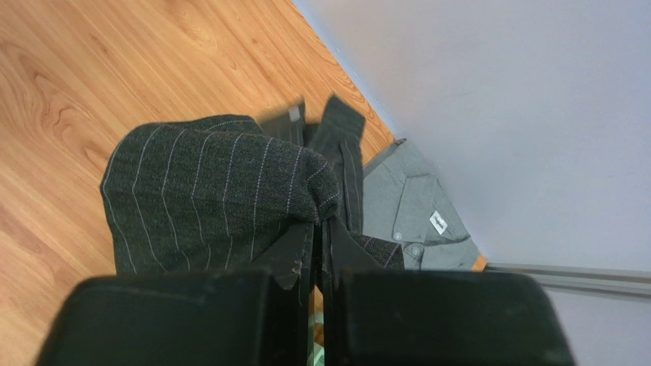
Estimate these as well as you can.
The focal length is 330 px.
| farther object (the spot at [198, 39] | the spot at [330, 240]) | the spot at [198, 39] |
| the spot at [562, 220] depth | 46.7 centimeters |
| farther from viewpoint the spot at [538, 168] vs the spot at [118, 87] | the spot at [538, 168] |
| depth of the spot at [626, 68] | 31.4 centimeters |
